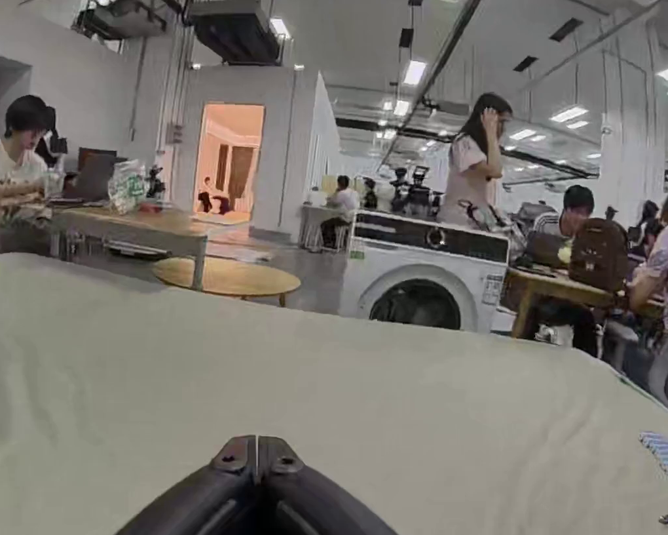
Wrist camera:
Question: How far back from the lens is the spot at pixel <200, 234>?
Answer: 106.2 centimeters.

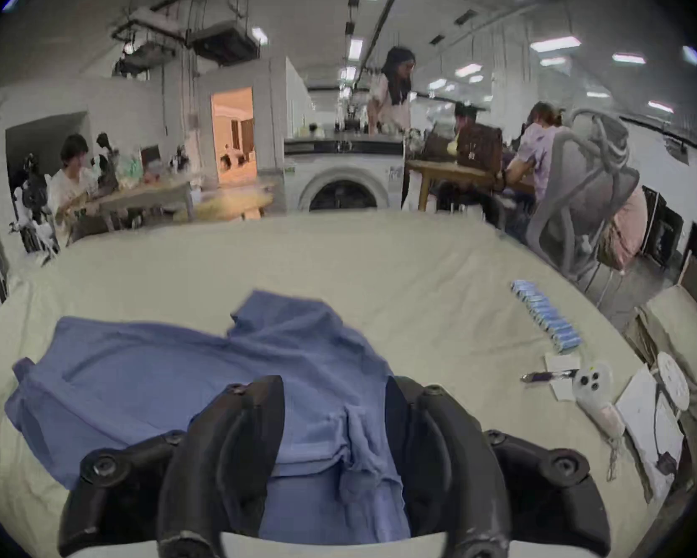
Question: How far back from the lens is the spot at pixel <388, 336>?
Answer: 33.0 centimeters.

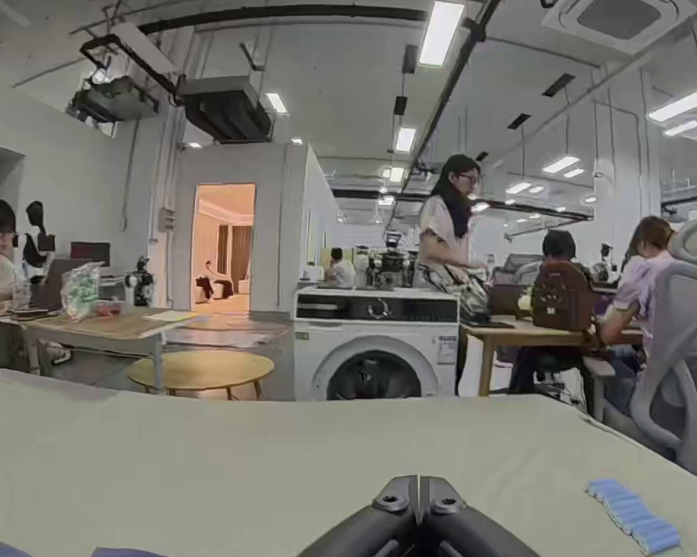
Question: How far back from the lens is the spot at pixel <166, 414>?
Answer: 83.6 centimeters.

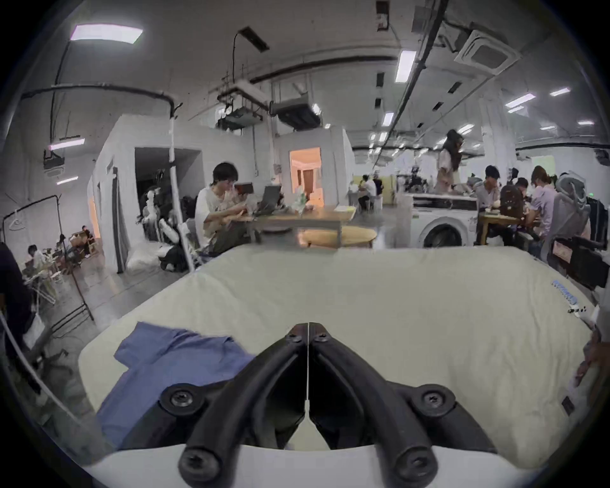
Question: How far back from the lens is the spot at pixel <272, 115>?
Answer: 463.6 centimeters.

